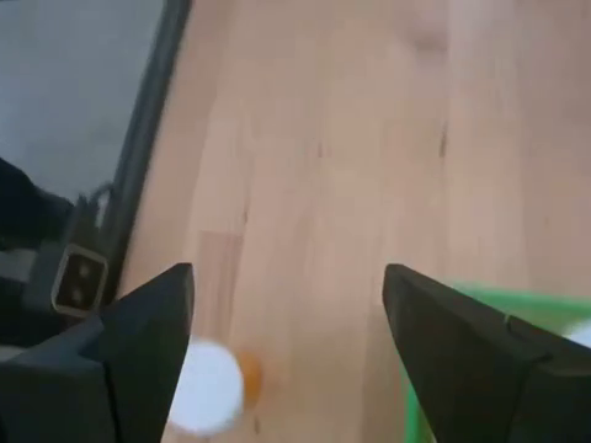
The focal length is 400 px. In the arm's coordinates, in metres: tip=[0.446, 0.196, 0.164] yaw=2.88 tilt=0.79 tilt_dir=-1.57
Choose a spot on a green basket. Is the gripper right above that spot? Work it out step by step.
Green basket: pixel (553, 313)
Going straight down, the gripper lands at: (338, 347)
Offset right in the picture ≈ 0.126 m
Offset up in the picture ≈ 0.016 m
Picture right, in the arm's axes = (cos(yaw), sin(yaw)) = (cos(2.88), sin(2.88)) = (-0.966, 0.259)
Picture up, in the arm's axes = (-sin(yaw), cos(yaw)) = (-0.259, -0.966)
Move = offset right * picture right + offset up * picture up = 0.126 * (-0.966, 0.259) + 0.016 * (-0.259, -0.966) = (-0.126, 0.017) m
Goal = tip + move = (0.446, 0.196) + (-0.126, 0.017) = (0.320, 0.213) m
Distance to move = sqrt((-0.126)^2 + 0.017^2) = 0.127 m
Lined up (within 0.02 m)? 0.127 >= 0.02, so no
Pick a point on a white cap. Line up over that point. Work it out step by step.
White cap: pixel (205, 411)
Going straight down, the gripper lands at: (338, 347)
Offset right in the picture ≈ -0.065 m
Offset up in the picture ≈ -0.036 m
Picture right, in the arm's axes = (cos(yaw), sin(yaw)) = (cos(2.88), sin(2.88)) = (-0.966, 0.259)
Picture up, in the arm's axes = (-sin(yaw), cos(yaw)) = (-0.259, -0.966)
Move = offset right * picture right + offset up * picture up = -0.065 * (-0.966, 0.259) + (-0.036) * (-0.259, -0.966) = (0.072, 0.018) m
Goal = tip + move = (0.446, 0.196) + (0.072, 0.018) = (0.518, 0.214) m
Distance to move = sqrt(0.072^2 + 0.018^2) = 0.074 m
Lined up before moving (within 0.02 m)? 0.074 >= 0.02, so no
